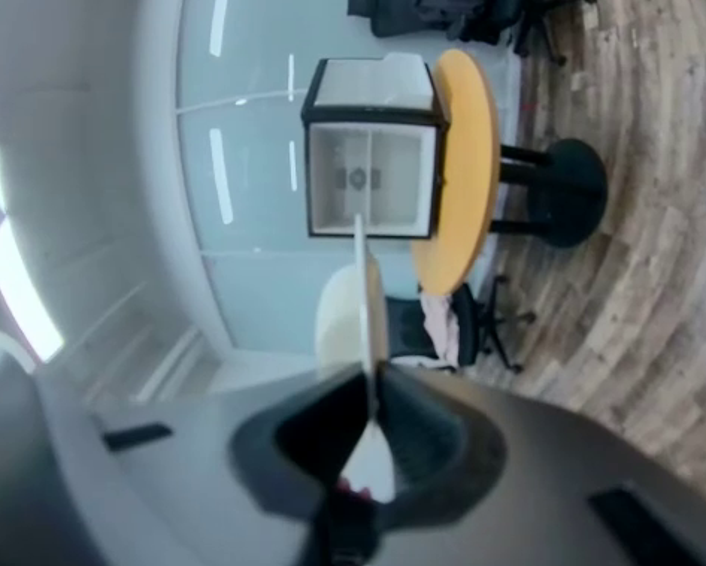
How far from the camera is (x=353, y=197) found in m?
0.90

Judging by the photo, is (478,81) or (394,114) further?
(394,114)

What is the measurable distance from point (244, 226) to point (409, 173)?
122.4 cm

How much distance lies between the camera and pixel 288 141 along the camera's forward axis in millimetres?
1184

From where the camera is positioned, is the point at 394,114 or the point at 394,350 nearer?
the point at 394,114

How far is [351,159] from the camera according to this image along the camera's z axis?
2.687 ft

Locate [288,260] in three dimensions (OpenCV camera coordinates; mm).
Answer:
(-473, -160, 1625)

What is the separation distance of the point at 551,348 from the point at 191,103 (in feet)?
8.60

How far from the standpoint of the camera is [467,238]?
0.53 m

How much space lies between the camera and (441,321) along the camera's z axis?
55.42 inches

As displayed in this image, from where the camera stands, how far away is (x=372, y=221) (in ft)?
2.86

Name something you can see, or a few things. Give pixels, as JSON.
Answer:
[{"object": "plate", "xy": [364, 302]}]

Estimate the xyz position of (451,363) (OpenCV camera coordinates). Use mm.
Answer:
(641, 546, 1385)

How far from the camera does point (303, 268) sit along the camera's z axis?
1.65m

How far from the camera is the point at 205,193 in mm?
1395

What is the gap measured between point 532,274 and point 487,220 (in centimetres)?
96.2

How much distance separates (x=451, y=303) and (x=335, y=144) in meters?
1.16

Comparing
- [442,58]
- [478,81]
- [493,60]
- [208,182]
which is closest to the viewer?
[478,81]
